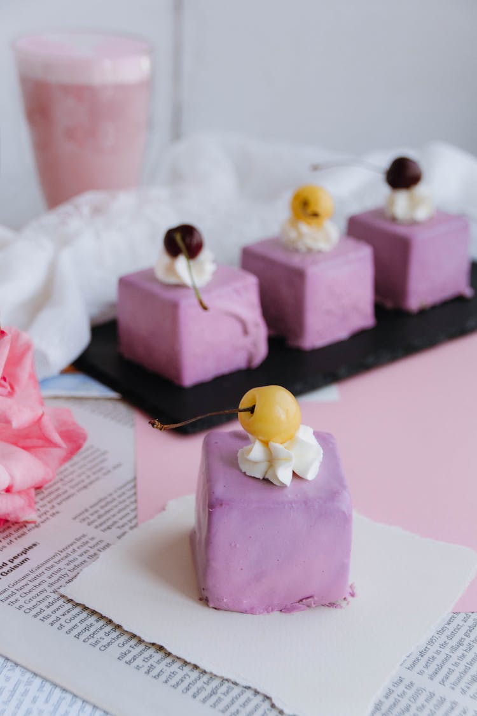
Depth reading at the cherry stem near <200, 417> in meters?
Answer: 0.497
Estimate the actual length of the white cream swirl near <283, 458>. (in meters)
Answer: 0.029
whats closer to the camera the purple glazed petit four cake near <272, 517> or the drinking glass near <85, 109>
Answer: purple glazed petit four cake
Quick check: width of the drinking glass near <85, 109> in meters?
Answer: 0.073
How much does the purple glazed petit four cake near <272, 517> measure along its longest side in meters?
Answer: 0.075
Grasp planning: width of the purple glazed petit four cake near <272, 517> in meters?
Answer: 0.051
